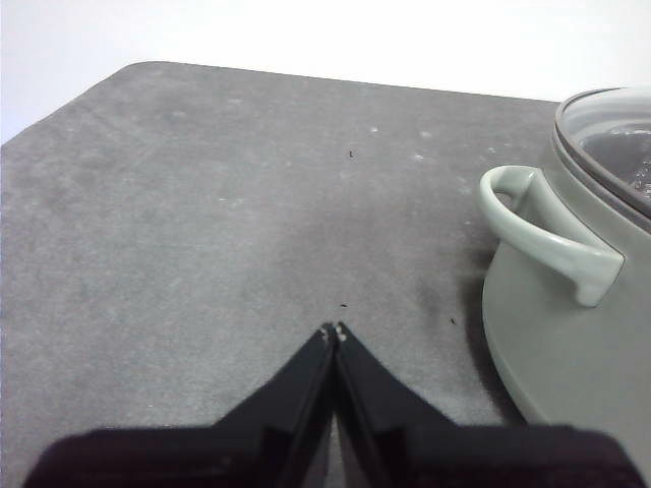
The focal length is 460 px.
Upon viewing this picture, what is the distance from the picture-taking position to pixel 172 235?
1.173ft

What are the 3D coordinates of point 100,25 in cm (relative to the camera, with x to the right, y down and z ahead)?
(-34.3, -32.2, 68.3)

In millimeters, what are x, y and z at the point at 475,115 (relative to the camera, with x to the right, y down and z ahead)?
(192, -174, 625)

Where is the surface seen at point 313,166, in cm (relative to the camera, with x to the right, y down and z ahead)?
(-2.0, -8.0, 47.3)

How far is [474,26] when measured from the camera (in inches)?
26.61

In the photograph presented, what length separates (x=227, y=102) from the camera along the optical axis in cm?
60.1

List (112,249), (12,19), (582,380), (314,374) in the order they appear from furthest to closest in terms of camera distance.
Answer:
(12,19) > (112,249) > (582,380) > (314,374)

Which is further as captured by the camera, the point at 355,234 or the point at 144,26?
the point at 144,26

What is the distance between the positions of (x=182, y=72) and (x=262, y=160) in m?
0.307

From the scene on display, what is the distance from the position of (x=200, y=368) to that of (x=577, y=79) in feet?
2.354

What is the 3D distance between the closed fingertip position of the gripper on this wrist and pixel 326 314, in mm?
171

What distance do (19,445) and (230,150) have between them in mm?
333

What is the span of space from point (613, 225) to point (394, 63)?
600mm

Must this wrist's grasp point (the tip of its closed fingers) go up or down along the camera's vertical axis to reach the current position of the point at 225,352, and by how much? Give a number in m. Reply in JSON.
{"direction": "down", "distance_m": 0.036}

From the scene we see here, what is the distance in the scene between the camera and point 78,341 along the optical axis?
0.882 ft

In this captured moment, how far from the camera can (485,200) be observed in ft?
0.647

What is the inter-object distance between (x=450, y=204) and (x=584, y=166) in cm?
23.8

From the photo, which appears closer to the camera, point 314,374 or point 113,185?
point 314,374

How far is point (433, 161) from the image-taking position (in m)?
0.504

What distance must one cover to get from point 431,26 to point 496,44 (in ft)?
0.334

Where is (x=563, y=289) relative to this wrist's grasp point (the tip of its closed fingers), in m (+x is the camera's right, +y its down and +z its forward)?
(0.096, -0.008, 0.062)

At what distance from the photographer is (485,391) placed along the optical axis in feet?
0.863

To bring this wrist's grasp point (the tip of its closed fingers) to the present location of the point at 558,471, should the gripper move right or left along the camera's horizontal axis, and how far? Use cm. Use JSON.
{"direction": "right", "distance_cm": 2.5}

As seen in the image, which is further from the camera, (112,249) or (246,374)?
(112,249)

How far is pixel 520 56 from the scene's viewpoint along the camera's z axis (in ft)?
2.291

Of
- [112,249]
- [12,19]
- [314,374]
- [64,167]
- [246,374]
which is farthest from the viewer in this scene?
[12,19]

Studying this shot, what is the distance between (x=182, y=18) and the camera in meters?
0.680
